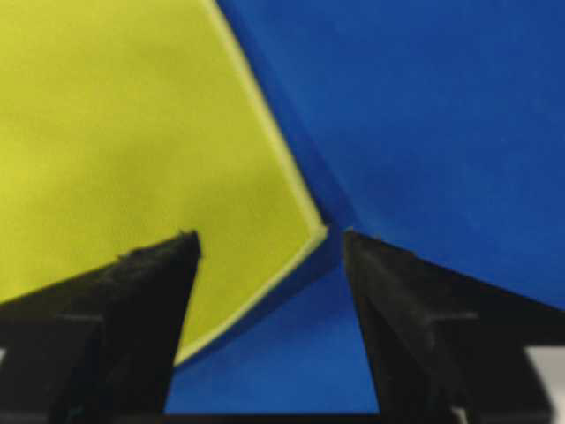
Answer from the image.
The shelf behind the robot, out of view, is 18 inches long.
Is the spot at column 406, row 88 set back farther from the camera than the spot at column 325, row 356? Answer: Yes
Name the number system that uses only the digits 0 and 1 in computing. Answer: Binary
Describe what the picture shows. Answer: Two dark gripper fingers are positioned around the corner of a yellow cloth that lies on a blue fabric-like surface.
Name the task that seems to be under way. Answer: Handling or folding a cloth
Determine the distance from the towel at column 132, row 132 to the spot at column 355, row 178. Roughly is fine. Answer: ~11 cm
So how far away from us is the towel at column 132, row 132 in this picture? Roughly is fine. Answer: Looks like 28 cm.
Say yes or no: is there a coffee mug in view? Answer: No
camera to the spot at column 41, row 394 longer than camera to the spot at column 355, row 178? Answer: No
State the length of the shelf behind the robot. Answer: 18 inches
